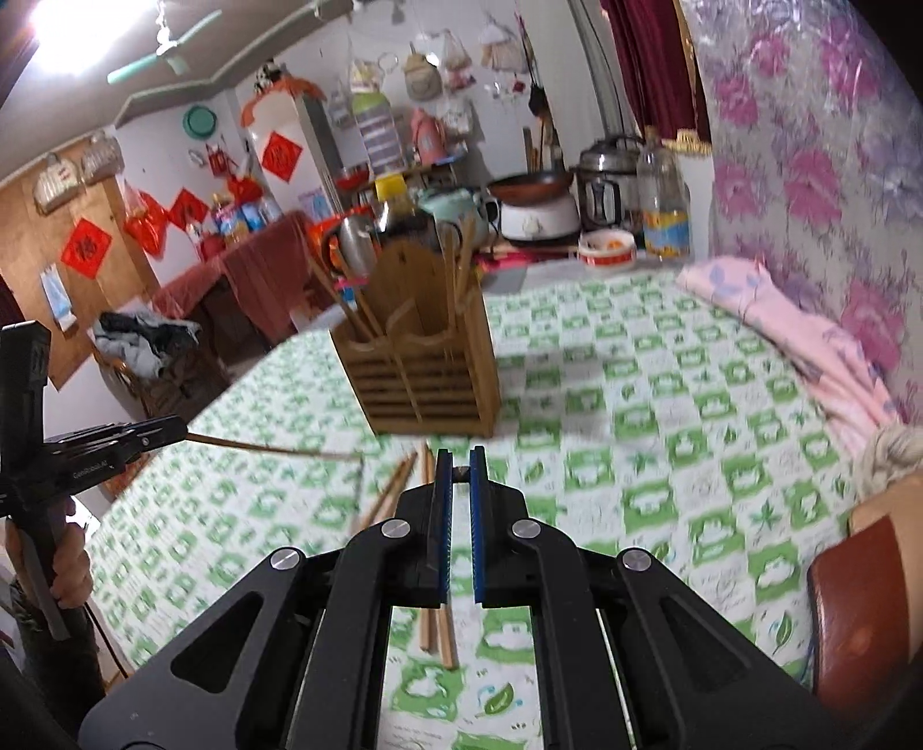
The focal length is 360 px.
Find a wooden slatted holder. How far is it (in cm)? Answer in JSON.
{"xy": [415, 350], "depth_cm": 32.3}
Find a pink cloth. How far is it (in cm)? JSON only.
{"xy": [751, 292], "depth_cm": 35.8}
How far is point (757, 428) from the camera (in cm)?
24.6
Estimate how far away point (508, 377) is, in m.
0.437
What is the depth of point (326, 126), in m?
2.112
